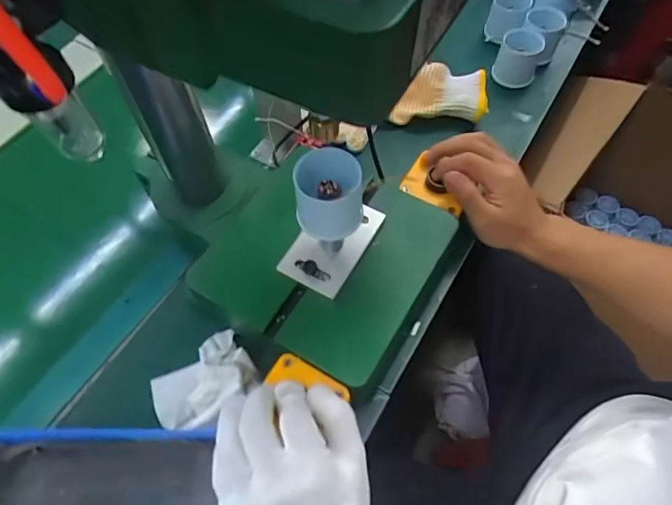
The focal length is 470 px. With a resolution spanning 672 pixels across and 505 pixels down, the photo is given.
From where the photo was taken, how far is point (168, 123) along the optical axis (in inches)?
15.56

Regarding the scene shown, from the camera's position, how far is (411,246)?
0.447m

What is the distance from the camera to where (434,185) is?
0.474 metres

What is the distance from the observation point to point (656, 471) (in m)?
0.363

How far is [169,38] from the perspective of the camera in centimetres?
20.6

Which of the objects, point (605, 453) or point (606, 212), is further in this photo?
point (606, 212)

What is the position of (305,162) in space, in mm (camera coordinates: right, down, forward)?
(-23, -67, 351)

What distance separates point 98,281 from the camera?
52.6cm

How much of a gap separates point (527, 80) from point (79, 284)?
0.627m

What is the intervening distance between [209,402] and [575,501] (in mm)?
333

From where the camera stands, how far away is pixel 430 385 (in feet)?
3.971

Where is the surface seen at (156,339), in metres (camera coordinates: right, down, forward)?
(-0.181, 0.088, 0.480)

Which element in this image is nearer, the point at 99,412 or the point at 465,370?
the point at 99,412

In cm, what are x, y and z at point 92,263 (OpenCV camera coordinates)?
(-27.8, 1.3, 54.0)

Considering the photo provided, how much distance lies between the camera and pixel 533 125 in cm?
62.2

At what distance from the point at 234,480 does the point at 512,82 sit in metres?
0.593

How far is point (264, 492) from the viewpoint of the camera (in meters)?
0.321

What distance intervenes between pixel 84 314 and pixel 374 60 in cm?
47.9

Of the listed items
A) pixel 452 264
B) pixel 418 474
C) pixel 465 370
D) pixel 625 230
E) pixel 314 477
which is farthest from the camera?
pixel 625 230

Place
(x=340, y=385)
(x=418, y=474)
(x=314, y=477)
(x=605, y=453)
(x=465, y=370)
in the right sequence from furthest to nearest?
(x=465, y=370) → (x=418, y=474) → (x=605, y=453) → (x=340, y=385) → (x=314, y=477)

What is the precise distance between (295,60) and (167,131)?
26.2 cm

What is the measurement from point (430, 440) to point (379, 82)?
1.187m

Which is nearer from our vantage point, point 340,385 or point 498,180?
point 340,385
